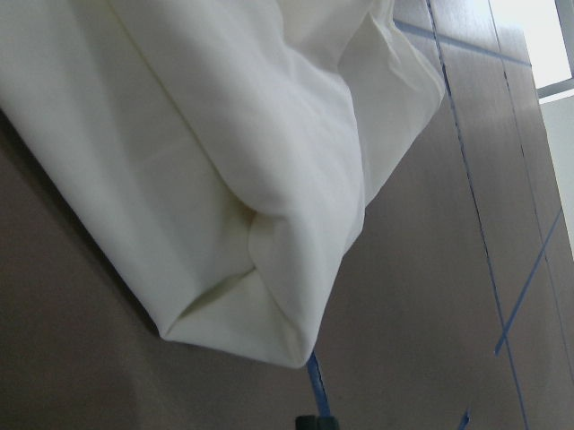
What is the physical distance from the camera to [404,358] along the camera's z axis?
1.112ft

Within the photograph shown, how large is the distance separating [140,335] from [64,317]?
0.105 ft

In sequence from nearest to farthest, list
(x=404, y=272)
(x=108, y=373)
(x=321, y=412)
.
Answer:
(x=108, y=373), (x=321, y=412), (x=404, y=272)

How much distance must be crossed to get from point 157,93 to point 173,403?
0.132 metres

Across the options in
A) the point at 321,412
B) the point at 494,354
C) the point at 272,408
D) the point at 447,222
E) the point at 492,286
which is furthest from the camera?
the point at 492,286

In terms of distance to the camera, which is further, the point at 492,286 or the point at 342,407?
the point at 492,286

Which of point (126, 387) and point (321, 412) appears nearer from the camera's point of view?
point (126, 387)

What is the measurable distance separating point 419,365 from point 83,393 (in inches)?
11.13

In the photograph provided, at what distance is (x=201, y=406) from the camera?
190 mm

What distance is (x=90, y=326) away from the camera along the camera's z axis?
0.159 m

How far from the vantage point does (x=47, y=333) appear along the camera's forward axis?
148 mm

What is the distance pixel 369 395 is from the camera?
0.293 metres

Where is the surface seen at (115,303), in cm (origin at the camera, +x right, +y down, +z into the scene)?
(-6.9, 3.4, 16.7)

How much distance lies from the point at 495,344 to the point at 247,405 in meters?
0.411

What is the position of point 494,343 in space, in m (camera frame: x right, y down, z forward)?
(0.252, 0.154, 0.507)

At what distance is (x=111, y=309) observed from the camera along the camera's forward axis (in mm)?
166

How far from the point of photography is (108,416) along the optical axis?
6.28 inches

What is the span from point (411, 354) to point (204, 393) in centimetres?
21.3

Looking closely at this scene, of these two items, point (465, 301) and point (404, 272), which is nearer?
point (404, 272)

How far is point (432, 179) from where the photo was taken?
1.451 feet

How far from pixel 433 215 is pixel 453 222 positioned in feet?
0.177

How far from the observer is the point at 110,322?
0.165m

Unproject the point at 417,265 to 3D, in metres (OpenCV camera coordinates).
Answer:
(0.119, 0.044, 0.383)
